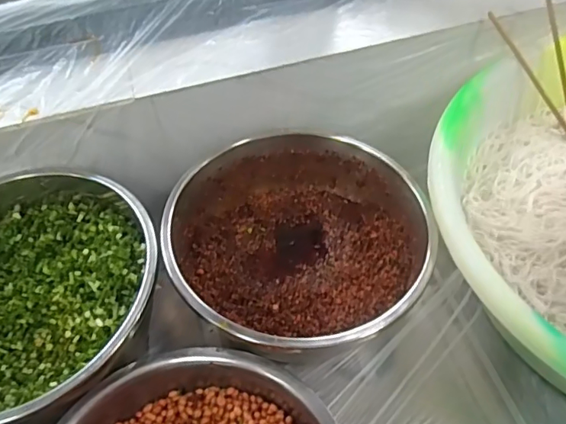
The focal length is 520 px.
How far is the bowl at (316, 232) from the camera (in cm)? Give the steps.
Opposite edges: (161, 246), (436, 246)
Real size ≈ 39.2 cm
Size in the image = 436 - 161 = 275 px
Distance from the camera = focal length * real size / size in the image = 520 * 39.2 / 275 = 74.1 cm
